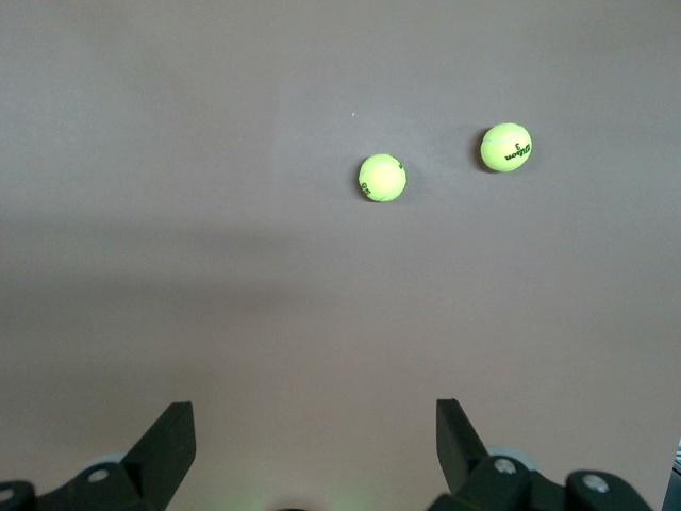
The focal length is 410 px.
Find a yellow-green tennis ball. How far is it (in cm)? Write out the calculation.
Location: (507, 143)
Edges: (481, 147), (531, 147)
Apparent size = 531 - 481 = 50 px
Real size ~ 6.7 cm
Depth = focal length * real size / apparent size = 410 * 6.7 / 50 = 54.9 cm
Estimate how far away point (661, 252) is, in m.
0.667
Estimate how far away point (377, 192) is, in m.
0.585
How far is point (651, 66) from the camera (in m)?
0.618
